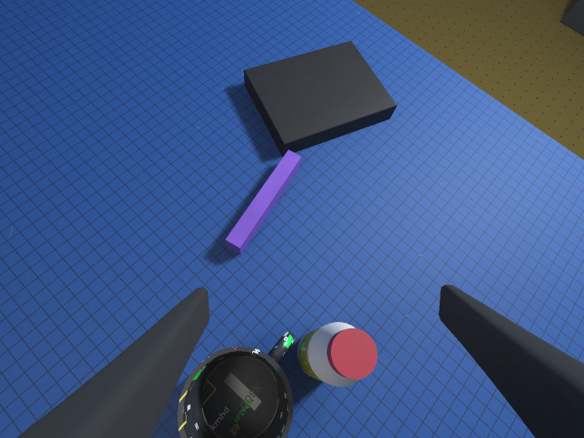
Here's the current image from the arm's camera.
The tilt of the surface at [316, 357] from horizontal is 70 deg.
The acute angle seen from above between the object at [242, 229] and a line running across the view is 60 deg.
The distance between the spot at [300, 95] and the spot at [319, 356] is 0.311 metres.
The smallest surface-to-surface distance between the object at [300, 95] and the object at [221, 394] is 0.208 metres.
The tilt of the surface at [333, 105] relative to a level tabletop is 0 deg.
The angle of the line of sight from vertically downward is 23 deg.
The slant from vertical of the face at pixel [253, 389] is 90 deg.
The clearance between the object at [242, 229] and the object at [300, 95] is 0.007 metres.
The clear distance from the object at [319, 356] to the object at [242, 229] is 0.107 metres.
